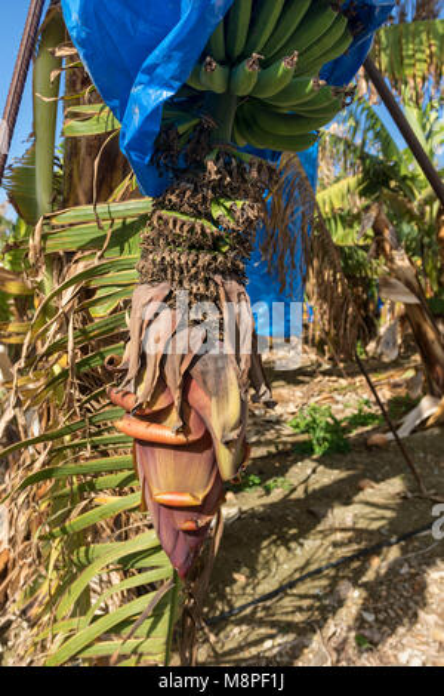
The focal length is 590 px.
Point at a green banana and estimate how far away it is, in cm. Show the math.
Pixel: (283, 122)
Opposite edges: (244, 116), (324, 125)
Size in pixels = sqrt((324 - 244)^2 + (125 - 116)^2) = 81 px
Physical size ≈ 13.5 cm
Distance from the camera = focal length * physical size / size in pixels = 590 * 13.5 / 81 = 98.3 cm
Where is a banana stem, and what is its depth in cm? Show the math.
Pixel: (222, 114)
Opposite edges: (221, 95), (222, 141)
Size in pixels = sqrt((222 - 221)^2 + (141 - 95)^2) = 46 px
Physical size ≈ 7.1 cm
Distance from the camera = focal length * physical size / size in pixels = 590 * 7.1 / 46 = 91.1 cm
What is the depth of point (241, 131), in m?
1.009
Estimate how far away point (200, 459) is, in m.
0.852
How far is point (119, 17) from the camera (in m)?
0.821
